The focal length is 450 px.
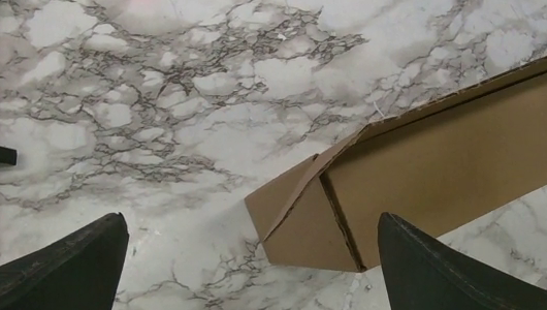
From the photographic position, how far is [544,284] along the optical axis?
0.443 meters

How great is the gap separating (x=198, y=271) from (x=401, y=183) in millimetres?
209

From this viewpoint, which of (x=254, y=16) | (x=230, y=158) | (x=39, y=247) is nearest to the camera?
(x=39, y=247)

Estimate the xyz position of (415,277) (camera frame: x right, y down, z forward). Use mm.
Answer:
(36, 31, 112)

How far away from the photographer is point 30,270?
9.4 cm

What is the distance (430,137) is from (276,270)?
0.662 ft

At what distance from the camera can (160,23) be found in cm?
41.4

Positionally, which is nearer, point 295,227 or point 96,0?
point 295,227

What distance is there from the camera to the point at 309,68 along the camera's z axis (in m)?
0.439

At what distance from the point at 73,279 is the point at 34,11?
14.17 inches

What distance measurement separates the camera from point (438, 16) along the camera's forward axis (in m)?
0.491

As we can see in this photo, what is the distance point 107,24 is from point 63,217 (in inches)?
6.88

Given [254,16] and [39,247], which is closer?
[39,247]

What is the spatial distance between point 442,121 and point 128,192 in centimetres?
25.4

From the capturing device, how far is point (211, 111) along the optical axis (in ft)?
1.330

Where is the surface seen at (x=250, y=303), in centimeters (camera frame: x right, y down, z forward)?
(-2.0, 12.5, 37.3)

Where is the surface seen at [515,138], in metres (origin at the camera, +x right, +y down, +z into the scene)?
(0.135, -0.009, 0.249)

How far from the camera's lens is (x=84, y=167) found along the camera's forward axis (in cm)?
36.9

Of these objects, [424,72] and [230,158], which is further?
[424,72]

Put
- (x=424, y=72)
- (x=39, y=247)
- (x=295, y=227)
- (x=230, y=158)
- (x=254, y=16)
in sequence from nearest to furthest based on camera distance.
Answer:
(x=295, y=227), (x=39, y=247), (x=230, y=158), (x=254, y=16), (x=424, y=72)

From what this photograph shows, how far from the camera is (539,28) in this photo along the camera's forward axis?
1.712 feet

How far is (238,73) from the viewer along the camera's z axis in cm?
42.0

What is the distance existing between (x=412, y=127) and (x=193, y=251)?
21.8cm
